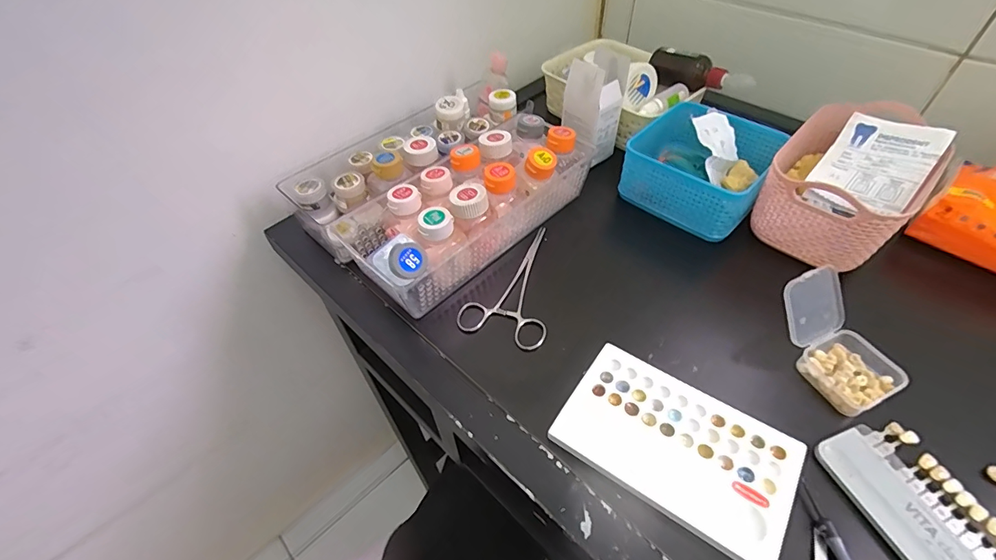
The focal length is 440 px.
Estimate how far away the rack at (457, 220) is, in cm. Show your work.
Opposite edges: (335, 262), (527, 114)
True size ≈ 26.3 cm
Size in the image = sqrt((527 - 335)^2 + (262 - 114)^2) = 242 px
Distance = focal length * true size / size in the image = 440 * 26.3 / 242 = 47.8 cm
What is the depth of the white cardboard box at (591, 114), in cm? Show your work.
Opposite edges: (612, 51), (591, 166)
True size ≈ 13.8 cm
Size in the image = sqrt((612 - 591)^2 + (166 - 51)^2) = 117 px
Distance = focal length * true size / size in the image = 440 * 13.8 / 117 = 51.9 cm
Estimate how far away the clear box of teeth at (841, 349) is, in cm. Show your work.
Opposite edges: (789, 281), (875, 406)
True size ≈ 11.6 cm
Size in the image = sqrt((875 - 789)^2 + (406 - 281)^2) = 152 px
Distance = focal length * true size / size in the image = 440 * 11.6 / 152 = 33.6 cm
